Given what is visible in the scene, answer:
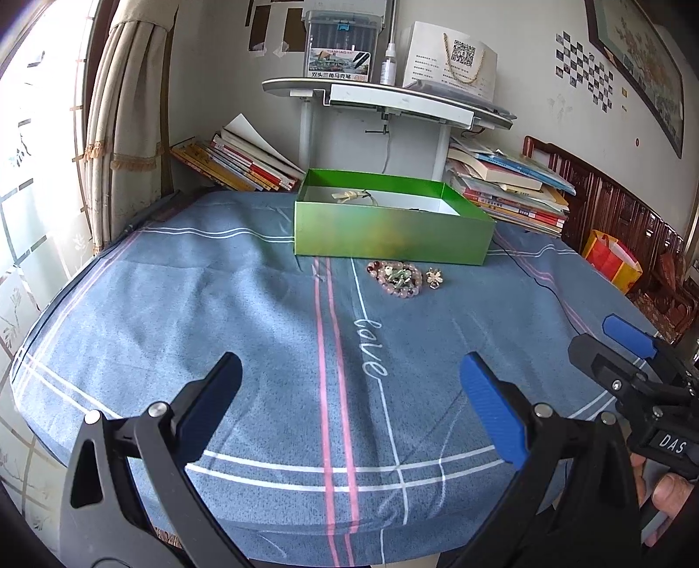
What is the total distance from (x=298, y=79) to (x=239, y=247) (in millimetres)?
280

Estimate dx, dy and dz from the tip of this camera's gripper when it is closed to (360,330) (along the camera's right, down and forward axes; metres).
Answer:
(0.011, 0.013, 0.110)

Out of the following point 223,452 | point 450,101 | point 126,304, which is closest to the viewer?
point 223,452

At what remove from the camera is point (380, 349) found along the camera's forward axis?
225 millimetres

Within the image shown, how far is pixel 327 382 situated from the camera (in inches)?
7.51

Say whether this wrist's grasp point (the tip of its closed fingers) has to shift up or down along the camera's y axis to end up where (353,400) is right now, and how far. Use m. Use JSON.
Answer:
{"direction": "down", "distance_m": 0.054}

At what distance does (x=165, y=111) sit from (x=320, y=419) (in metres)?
0.602

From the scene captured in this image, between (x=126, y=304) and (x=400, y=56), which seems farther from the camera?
(x=400, y=56)

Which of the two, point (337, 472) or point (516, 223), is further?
point (516, 223)

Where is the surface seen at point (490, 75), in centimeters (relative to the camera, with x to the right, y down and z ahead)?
(34.8, -49.9, 45.2)

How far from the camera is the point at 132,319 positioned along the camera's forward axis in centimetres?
20.9

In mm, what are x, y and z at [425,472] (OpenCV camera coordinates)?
(49, 125, 135)

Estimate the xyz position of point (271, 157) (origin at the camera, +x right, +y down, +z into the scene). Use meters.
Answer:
(-0.167, -0.259, 0.520)

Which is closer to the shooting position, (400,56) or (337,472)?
(337,472)

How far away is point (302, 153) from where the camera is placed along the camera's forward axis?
1.932ft

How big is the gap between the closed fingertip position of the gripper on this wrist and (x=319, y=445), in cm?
7.9

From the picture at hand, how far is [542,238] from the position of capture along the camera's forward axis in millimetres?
498

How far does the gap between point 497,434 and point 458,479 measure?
102mm

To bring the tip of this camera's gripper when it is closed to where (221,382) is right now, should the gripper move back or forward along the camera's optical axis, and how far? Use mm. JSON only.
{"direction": "back", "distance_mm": 44}

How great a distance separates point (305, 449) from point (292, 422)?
2.2 cm

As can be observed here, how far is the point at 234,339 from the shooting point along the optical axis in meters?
0.214

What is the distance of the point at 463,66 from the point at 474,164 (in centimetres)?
25.1

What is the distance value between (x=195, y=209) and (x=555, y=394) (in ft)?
2.023

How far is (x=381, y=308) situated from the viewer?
271mm

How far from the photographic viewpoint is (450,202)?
1.565 ft

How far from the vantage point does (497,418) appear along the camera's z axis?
7.1cm

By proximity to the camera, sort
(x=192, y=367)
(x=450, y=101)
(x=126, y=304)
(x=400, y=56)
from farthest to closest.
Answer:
(x=400, y=56)
(x=450, y=101)
(x=126, y=304)
(x=192, y=367)
